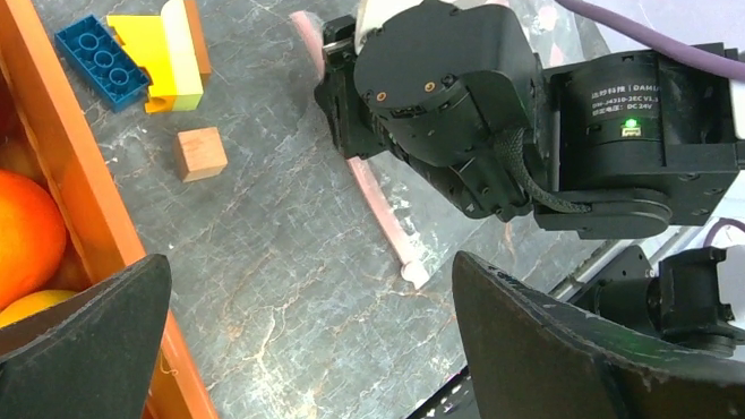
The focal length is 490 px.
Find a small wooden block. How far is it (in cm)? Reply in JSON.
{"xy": [199, 151], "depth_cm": 35.1}
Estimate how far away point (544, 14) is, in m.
0.58
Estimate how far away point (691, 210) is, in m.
0.22
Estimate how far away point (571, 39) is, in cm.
60.0
